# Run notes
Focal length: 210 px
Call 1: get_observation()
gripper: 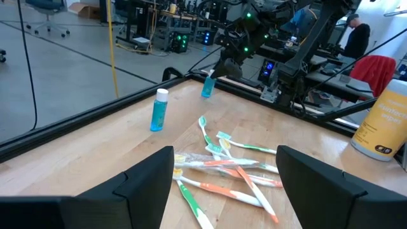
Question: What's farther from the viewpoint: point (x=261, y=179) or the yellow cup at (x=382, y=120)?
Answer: The yellow cup at (x=382, y=120)

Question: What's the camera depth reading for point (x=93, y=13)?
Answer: 561.2 cm

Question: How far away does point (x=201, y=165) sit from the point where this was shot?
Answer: 35.1 cm

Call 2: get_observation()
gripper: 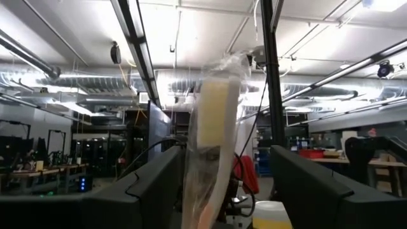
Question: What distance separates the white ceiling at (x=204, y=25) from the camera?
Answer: 307.9 cm

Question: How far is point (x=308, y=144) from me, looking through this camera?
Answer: 547.0 cm

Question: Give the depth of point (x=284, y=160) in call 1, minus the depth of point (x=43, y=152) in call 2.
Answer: -466.8 cm

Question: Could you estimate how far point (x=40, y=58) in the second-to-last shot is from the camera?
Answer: 281.1 cm

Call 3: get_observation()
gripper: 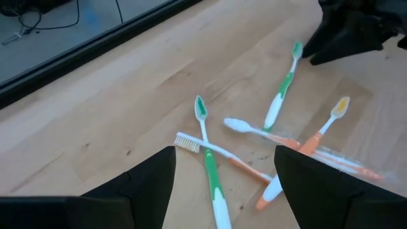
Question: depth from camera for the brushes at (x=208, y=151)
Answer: 23.7 cm

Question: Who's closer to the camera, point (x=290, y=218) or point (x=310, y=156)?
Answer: Point (x=290, y=218)

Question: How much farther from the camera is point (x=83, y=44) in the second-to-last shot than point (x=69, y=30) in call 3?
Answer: 170.5 cm

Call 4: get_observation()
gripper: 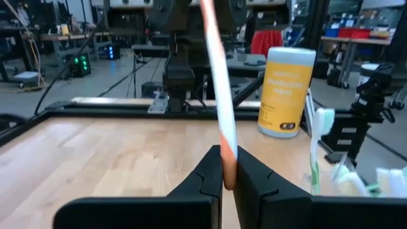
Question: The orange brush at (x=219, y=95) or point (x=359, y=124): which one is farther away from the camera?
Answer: Point (x=359, y=124)

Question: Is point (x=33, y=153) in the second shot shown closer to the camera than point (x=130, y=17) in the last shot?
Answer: No

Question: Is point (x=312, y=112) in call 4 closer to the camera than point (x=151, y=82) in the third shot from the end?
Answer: Yes

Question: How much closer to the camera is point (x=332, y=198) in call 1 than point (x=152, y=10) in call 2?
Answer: 267.3 cm

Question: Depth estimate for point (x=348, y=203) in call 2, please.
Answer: 5.5 cm

